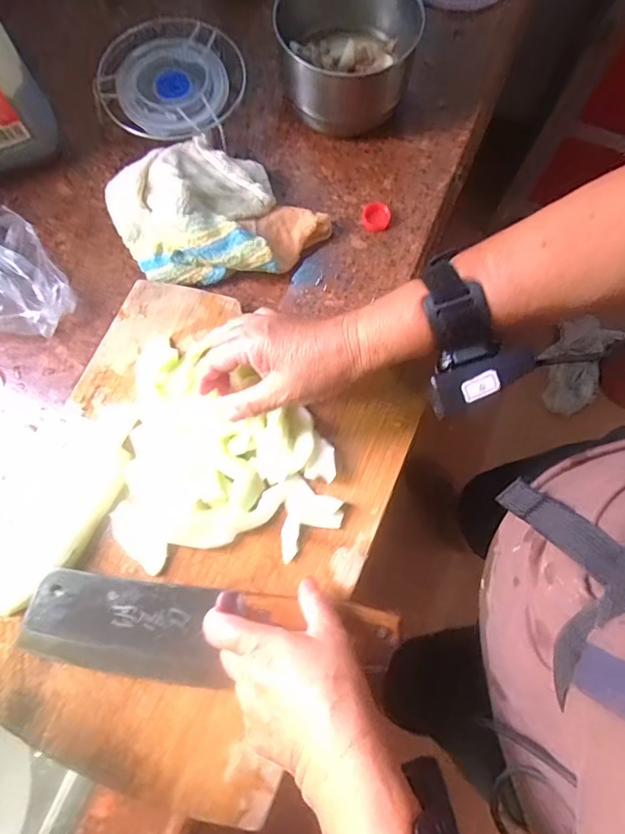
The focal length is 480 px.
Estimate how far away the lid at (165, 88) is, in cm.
48.7
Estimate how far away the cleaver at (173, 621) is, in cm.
36.8
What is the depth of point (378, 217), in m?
0.495
